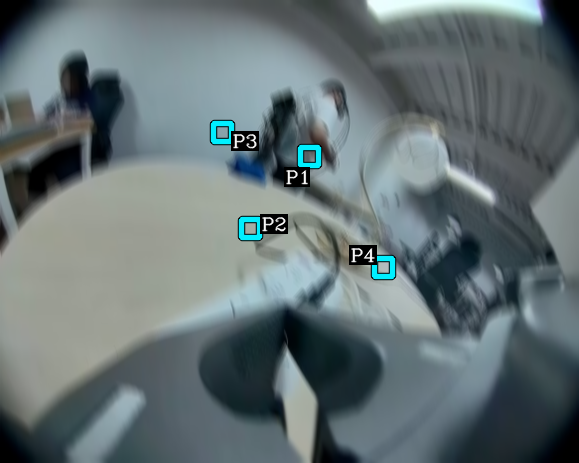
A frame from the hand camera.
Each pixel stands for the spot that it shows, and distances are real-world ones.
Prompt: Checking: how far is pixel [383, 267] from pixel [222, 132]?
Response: 1708 millimetres

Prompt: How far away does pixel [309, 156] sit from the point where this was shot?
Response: 1031 millimetres

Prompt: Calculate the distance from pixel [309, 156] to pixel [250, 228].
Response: 957 millimetres

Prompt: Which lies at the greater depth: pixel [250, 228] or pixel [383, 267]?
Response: pixel [383, 267]

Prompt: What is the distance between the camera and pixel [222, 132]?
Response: 1280 millimetres

